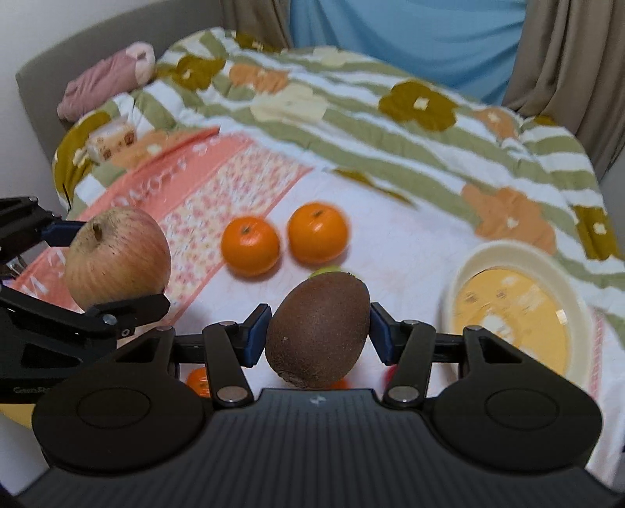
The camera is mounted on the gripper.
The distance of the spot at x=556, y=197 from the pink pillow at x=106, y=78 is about 144 cm.
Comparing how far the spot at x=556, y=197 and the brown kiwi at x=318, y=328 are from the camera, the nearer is the brown kiwi at x=318, y=328.
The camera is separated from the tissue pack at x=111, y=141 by 63 cm.
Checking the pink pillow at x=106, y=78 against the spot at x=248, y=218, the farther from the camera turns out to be the pink pillow at x=106, y=78.
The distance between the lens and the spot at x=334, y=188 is 36 cm.
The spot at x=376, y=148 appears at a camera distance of 71 cm.
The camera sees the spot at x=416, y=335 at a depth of 9 cm.
